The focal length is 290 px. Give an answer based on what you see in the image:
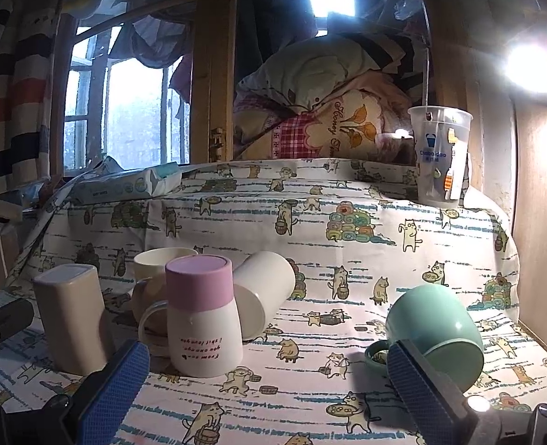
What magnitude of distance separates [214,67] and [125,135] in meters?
1.567

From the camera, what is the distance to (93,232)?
0.491 metres

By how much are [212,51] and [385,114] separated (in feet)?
1.383

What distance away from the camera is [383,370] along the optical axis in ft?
0.788

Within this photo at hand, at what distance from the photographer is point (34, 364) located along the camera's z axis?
21.0 centimetres

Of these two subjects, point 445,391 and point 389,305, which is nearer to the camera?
point 445,391

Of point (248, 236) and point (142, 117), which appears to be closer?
point (248, 236)

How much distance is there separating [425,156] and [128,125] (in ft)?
6.546

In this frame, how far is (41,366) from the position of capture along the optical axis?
21.1 centimetres

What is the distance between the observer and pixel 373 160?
590 millimetres

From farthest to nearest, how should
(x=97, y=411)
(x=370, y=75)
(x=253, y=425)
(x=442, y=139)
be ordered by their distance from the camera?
(x=370, y=75) > (x=442, y=139) > (x=253, y=425) > (x=97, y=411)

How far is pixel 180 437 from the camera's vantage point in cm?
16.3

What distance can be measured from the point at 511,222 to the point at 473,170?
0.141 m

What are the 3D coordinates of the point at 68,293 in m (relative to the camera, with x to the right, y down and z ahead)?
(-0.189, 0.058, 0.208)

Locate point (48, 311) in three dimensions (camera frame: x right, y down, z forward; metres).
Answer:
(-0.220, 0.079, 0.206)

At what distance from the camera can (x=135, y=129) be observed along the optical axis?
182.6cm

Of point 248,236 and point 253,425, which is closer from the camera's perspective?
point 253,425

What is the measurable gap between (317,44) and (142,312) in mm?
649

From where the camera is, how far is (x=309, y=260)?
43.6 centimetres

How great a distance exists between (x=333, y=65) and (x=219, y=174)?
357 mm

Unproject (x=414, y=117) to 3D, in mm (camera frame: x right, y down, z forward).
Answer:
(230, -179, 411)

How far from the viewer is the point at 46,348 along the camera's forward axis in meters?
0.244

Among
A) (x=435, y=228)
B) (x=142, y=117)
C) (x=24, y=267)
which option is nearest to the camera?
(x=435, y=228)
